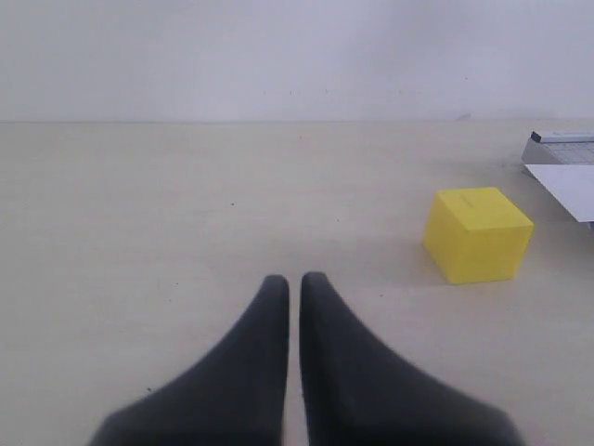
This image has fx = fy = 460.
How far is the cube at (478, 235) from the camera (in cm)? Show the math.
Physical size ≈ 9.1 cm
Endpoints: (423, 238), (530, 233)
Apparent size = √((530 - 423)² + (238 - 233)²) = 107 px
Distance = focal length × physical size / apparent size = 460 × 9.1 / 107 = 39.1 cm
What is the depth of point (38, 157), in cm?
55.0
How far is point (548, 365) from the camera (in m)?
0.327
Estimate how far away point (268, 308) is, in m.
0.094
